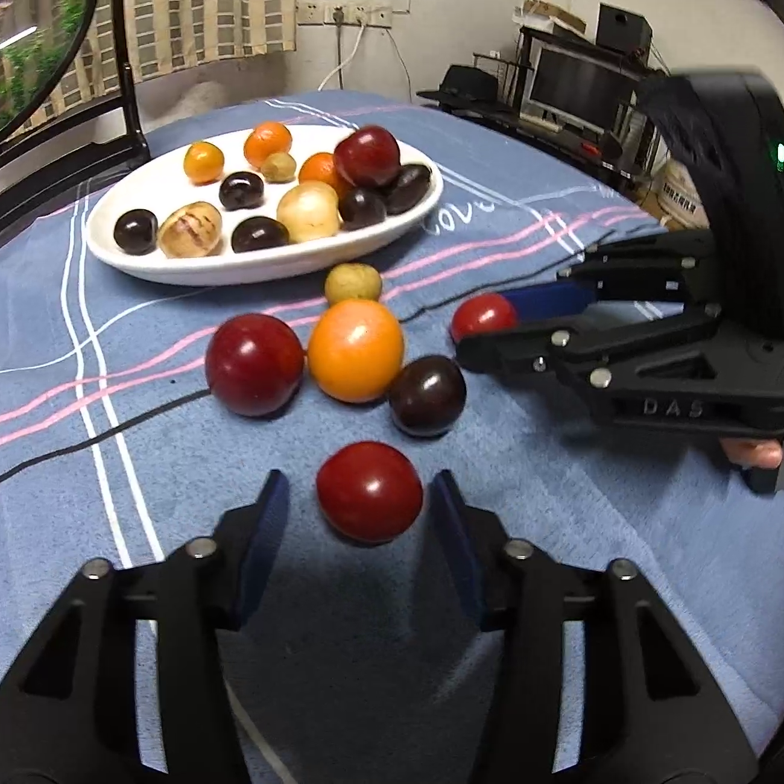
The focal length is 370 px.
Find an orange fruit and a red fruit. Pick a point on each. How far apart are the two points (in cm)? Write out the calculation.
Orange fruit: at (269, 140), depth ≈ 25.8 cm
Red fruit: at (253, 357), depth ≈ 12.3 cm
Offset across the image ≈ 20.0 cm
Depth offset = 25.8 − 12.3 = 13.5 cm
Distance = √(offset across the image² + depth offset²) = √(20.0² + 13.5²) = 24.1 cm
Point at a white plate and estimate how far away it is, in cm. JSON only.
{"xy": [159, 186], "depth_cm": 25.0}
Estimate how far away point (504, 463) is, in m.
0.133
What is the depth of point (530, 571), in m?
0.064
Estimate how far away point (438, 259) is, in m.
0.207
